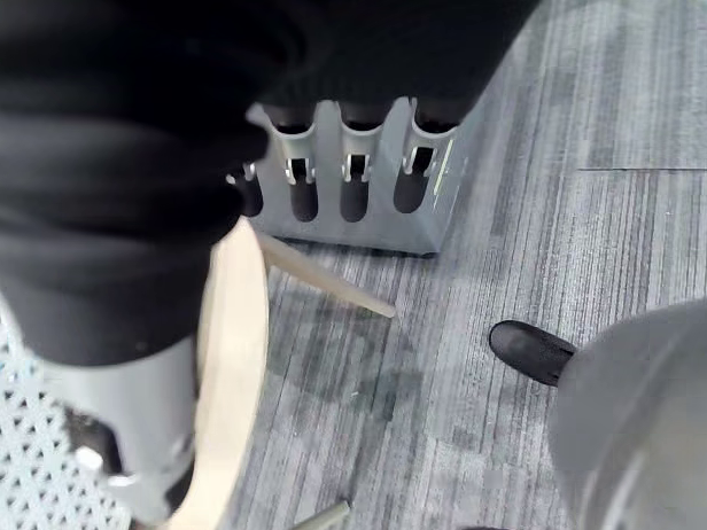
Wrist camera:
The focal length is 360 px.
[request] between the point at <604, 91> and the point at <677, 246> which is further from camera
Answer in a sentence.
[reply] It would be the point at <604, 91>.
[request] depth of the point at <364, 76>
In m, please. A rough figure will do. Tell me briefly.
[reply] Approximately 0.07 meters.
[request] How far would I have to move to get from the point at <677, 246> to the point at <364, 76> in a straight line, in m? A rough figure will do. Answer in a sentence.
[reply] That's roughly 0.68 meters.
[request] What distance is the point at <362, 460> from the camera at, in m? A rough figure will do. Tell me briefly.
[reply] About 0.63 meters.
[request] The point at <394, 411> to the point at <362, 460>, how far, in m? A rough figure will do. Answer in a sentence.
[reply] My estimate is 0.11 meters.
[request] Can you tell how far the point at <332, 496> is from the camera, in m? A rough figure will do. Tell me briefly.
[reply] 0.63 meters or so.
[request] The point at <332, 496> is how far from the point at <313, 466>, in m? A rough figure will do. Answer in a sentence.
[reply] They're about 0.06 meters apart.
